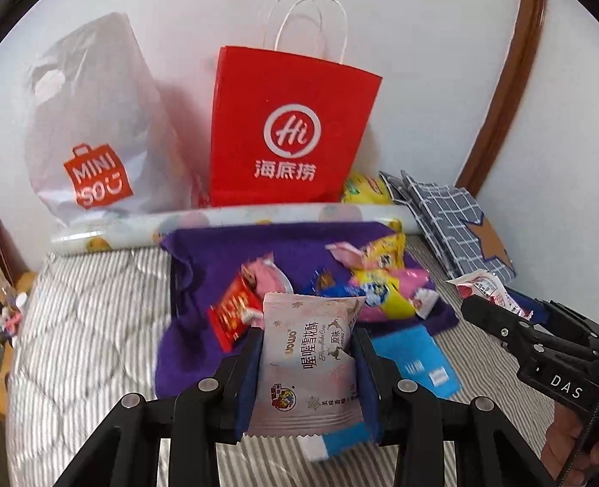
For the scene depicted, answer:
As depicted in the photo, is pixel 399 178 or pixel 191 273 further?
pixel 399 178

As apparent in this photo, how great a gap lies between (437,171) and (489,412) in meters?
0.729

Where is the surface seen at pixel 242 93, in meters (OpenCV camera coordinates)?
(-0.076, -0.202, 0.308)

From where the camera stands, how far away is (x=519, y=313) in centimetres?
14.9

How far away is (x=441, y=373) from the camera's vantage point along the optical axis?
20.7 cm

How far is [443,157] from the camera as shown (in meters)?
0.620

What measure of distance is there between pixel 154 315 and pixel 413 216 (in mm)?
480

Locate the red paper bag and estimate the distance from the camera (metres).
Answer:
(290,126), 0.360 metres

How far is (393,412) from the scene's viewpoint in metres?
0.063

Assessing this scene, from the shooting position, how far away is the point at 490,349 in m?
0.311

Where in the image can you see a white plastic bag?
[88, 118]

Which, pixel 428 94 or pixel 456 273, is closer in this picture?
pixel 456 273

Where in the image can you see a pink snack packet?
(307,354)

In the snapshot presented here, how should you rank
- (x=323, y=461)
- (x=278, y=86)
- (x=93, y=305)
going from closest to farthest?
(x=323, y=461), (x=93, y=305), (x=278, y=86)

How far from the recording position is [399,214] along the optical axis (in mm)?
482

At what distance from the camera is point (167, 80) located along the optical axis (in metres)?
0.339

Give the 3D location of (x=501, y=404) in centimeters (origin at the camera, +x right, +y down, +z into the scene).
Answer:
(28.1, 21.5, 23.3)

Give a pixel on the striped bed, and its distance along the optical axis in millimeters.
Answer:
(88, 341), 212 millimeters

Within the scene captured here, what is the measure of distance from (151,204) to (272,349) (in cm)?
31.6

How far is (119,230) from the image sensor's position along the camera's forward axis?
11.92 inches

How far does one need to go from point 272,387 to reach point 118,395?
0.672 ft

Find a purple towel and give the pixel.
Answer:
(200,271)
